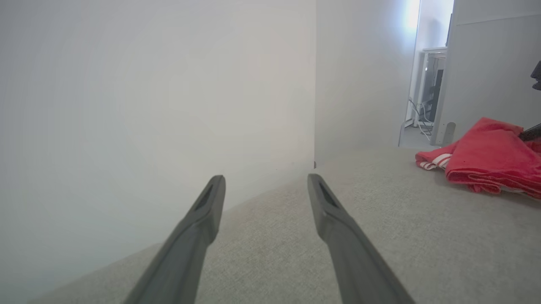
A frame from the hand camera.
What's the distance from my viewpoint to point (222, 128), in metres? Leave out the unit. 0.418
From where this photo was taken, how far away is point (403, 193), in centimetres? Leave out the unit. 28.2
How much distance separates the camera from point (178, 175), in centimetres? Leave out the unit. 37.7
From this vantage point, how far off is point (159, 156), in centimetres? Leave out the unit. 35.0
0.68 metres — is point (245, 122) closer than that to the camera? yes
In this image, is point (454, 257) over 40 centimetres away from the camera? no
